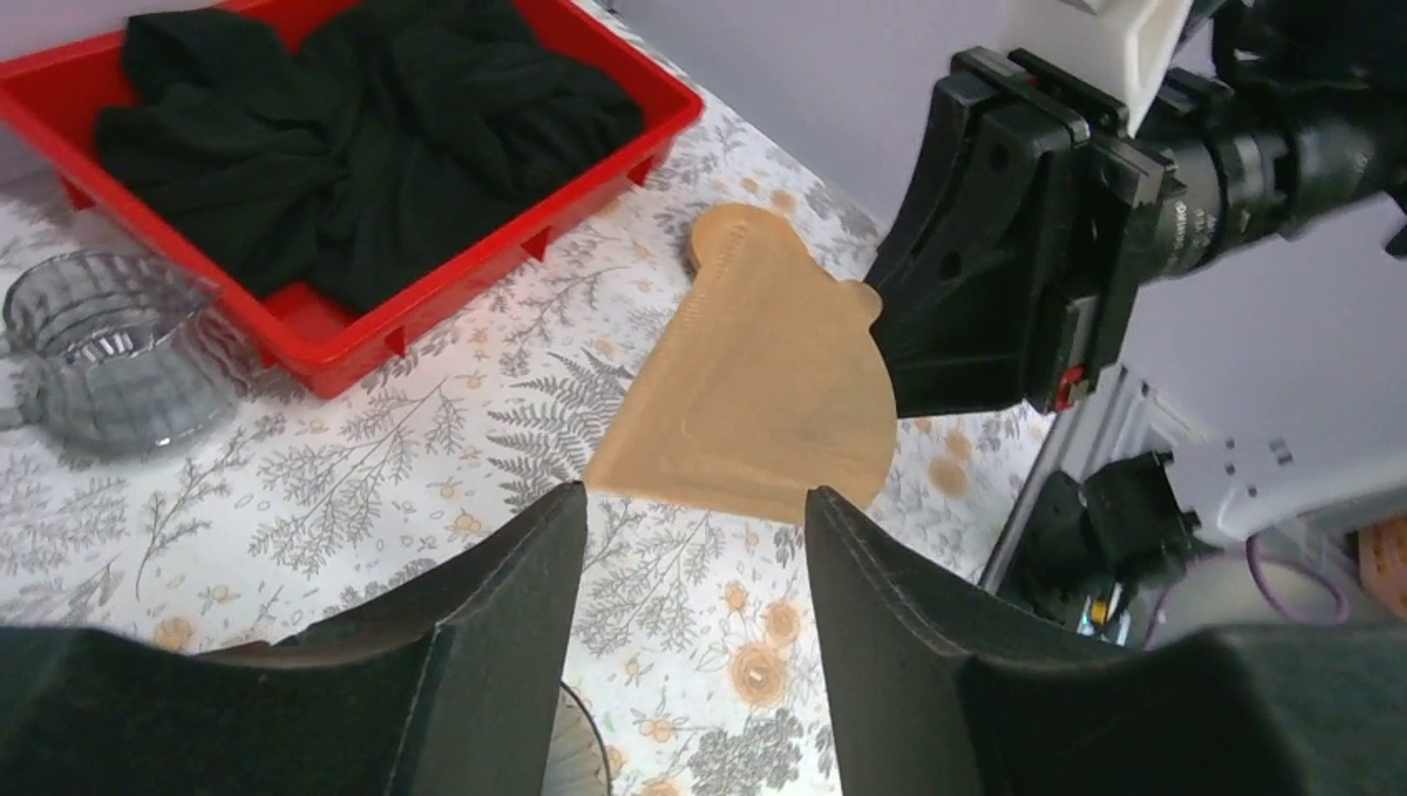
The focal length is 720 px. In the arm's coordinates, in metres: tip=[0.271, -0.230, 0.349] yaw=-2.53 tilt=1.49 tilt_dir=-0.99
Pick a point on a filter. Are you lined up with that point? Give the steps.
Filter: at (747, 390)
Going straight down, the gripper lands at: (513, 753)
Offset right in the picture ~ 0.031 m
Offset up in the picture ~ 0.065 m
Picture right, in the arm's axes = (cos(yaw), sin(yaw)) = (cos(-2.53), sin(-2.53)) = (-0.819, -0.574)
Picture up, in the arm's axes = (-sin(yaw), cos(yaw)) = (0.574, -0.819)
Move = offset right * picture right + offset up * picture up = 0.031 * (-0.819, -0.574) + 0.065 * (0.574, -0.819) = (0.012, -0.071) m
Target = tip + move = (0.271, -0.230) + (0.012, -0.071) = (0.283, -0.301) m
Distance to move = sqrt(0.012**2 + (-0.071)**2) = 0.072 m
Lined up (within 0.02 m)? 0.072 >= 0.02, so no
